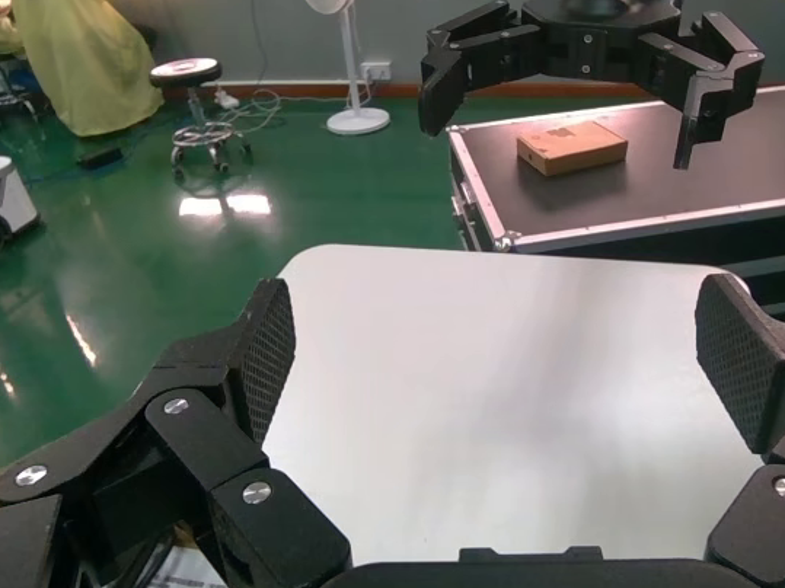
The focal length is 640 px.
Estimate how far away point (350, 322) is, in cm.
72.0
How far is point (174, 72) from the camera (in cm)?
271.2
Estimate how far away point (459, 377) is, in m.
0.635
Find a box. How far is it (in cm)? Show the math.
Pixel: (561, 150)
Endpoints: (519, 158), (621, 138)
Span in the image = sqrt((621 - 519)^2 + (158 - 138)^2) = 104 px
Real span: about 26.2 cm
Depth = focal length * real span / span in the image = 640 * 26.2 / 104 = 161.2 cm
